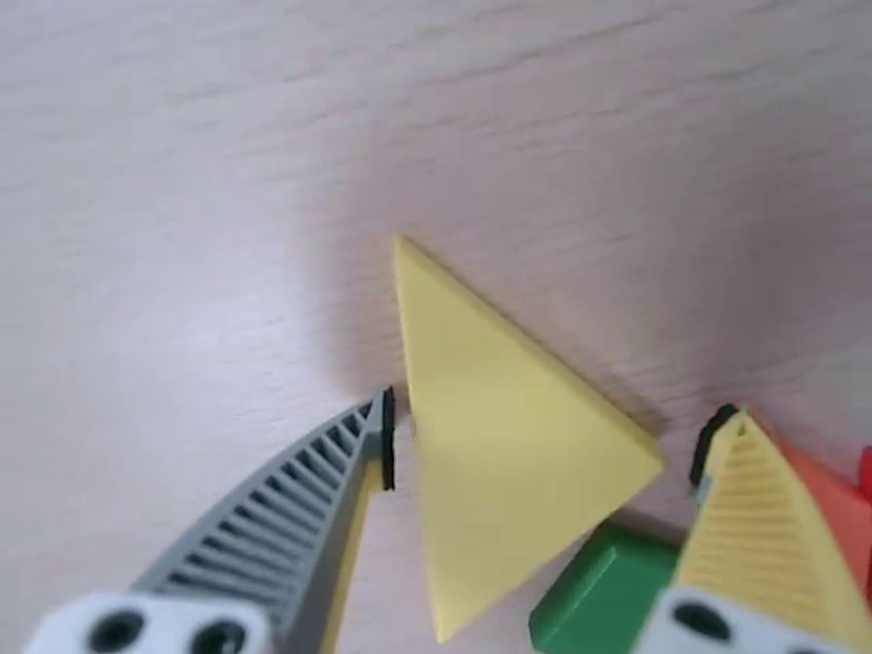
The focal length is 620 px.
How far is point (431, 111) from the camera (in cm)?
9.4
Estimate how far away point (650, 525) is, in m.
0.135
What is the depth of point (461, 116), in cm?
9.4
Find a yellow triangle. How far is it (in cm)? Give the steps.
Location: (527, 457)
Opposite edges: (416, 439), (626, 416)
Apparent size = sqrt((626 - 416)^2 + (439 - 416)^2) = 211 px
True size: about 4.1 cm
Depth = focal length * true size / apparent size = 620 * 4.1 / 211 = 12.0 cm
